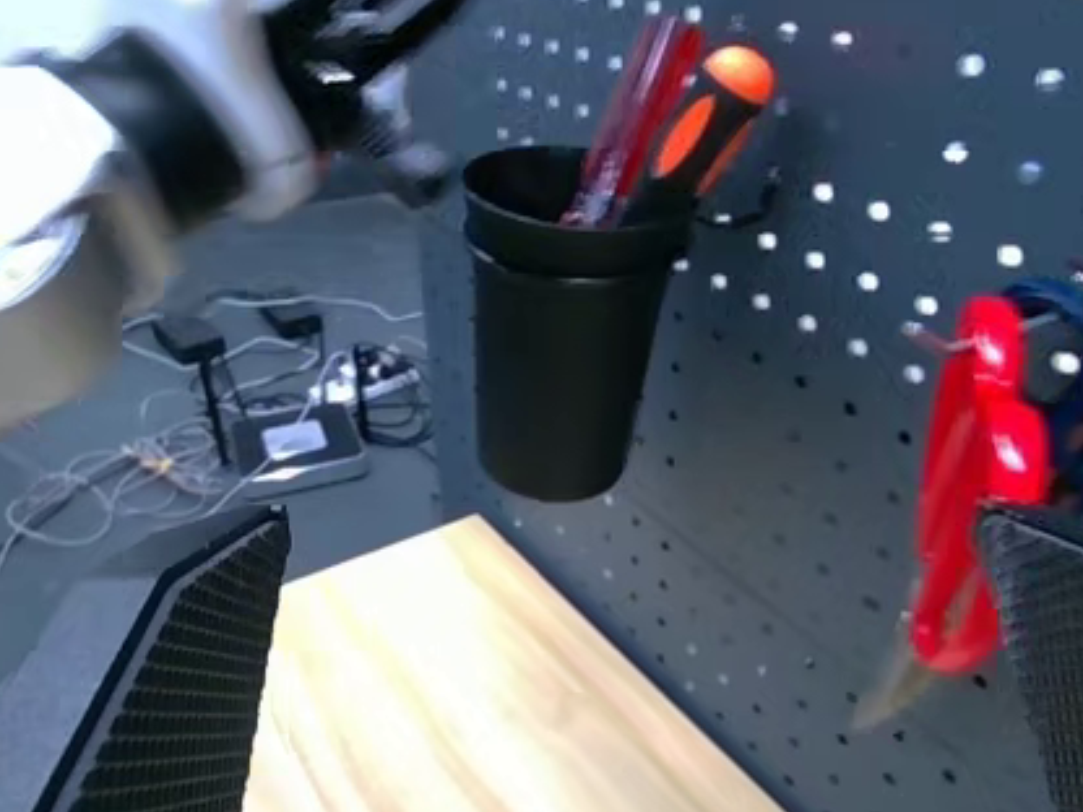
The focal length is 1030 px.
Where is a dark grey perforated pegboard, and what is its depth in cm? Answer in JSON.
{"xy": [1063, 40], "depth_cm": 25.2}
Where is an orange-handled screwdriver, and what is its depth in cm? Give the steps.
Position in the image: (732, 89)
Edges: (664, 215), (754, 50)
Size in the image = sqrt((754 - 664)^2 + (215 - 50)^2) = 188 px
Real size ≈ 5.7 cm
Distance from the camera = focal length * real size / size in the image = 1030 * 5.7 / 188 = 31.2 cm
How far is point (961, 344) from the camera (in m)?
0.262
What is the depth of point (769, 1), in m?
0.334
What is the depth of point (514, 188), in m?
0.367
